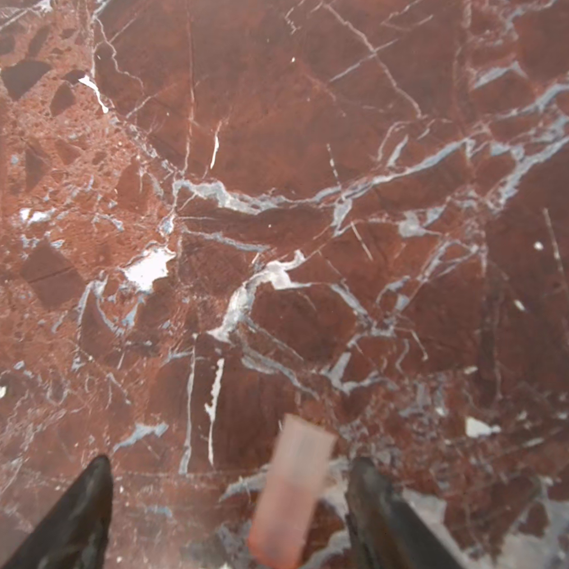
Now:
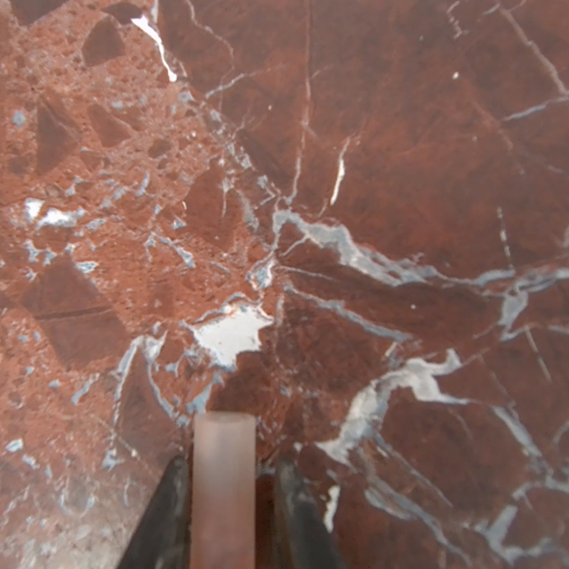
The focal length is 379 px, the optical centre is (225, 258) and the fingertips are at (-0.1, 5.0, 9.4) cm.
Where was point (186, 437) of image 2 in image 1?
[122, 342]
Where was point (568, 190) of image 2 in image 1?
[379, 119]
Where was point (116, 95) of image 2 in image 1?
[71, 130]
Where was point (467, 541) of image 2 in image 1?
[315, 383]
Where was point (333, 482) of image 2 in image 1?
[219, 356]
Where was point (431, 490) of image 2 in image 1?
[287, 351]
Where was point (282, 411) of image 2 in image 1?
[183, 313]
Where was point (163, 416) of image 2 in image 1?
[107, 331]
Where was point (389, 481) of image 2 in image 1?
[258, 349]
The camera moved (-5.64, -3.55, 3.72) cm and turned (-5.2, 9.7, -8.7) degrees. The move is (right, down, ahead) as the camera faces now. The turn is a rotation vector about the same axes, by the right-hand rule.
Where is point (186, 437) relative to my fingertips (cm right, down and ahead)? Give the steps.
In image 1: (122, 342)
Lens distortion: small
Without the rotation = (122, 342) rotated by (5.2, -9.7, 8.7) degrees = (42, 289)
Parallax in y = 289 - 437 = -148 px
Pixels from centre = 289 - 258 = 31 px
Depth = (focal length * move down - pixels from centre * move ahead) / parallax = (379 * (-3.55) - 31 * 3.72) / (-148) = (-1345.45 - 115.32) / (-148) = -1460.77 / (-148) = 9.9 cm
Right of the camera: about -1.0 cm
Down from the camera: about 4.4 cm
Offset = (right, down, depth) - fingertips = (-1.0, 4.4, 9.9) - (-0.1, 5.0, 9.4) = (-0.9, -0.6, 0.5) cm
Between the fingers? maybe
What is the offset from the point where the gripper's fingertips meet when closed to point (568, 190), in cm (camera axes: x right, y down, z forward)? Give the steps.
In image 1: (379, 119)
Lens distortion: small
Without the rotation = (379, 119) rotated by (5.2, -9.7, 8.7) degrees = (333, 108)
Parallax in x = 333 - 568 = -235 px
Pixels from centre = 333 - 225 = 108 px
Depth = (focal length * move right - pixels from centre * move ahead) / parallax = (379 * (-5.64) - 108 * 3.72) / (-235) = (-2137.56 - 401.76) / (-235) = -2539.32 / (-235) = 10.8 cm
Right of the camera = (x - centre x) * depth / focal length = (568 - 225) * 10.8 / 379 = 9.8 cm
Down from the camera = (y - centre y) * depth / focal length = (190 - 258) * 10.8 / 379 = -1.9 cm
Offset = (right, down, depth) - fingertips = (9.8, -1.9, 10.8) - (-0.1, 5.0, 9.4) = (9.9, -6.9, 1.4) cm
Between the fingers? no
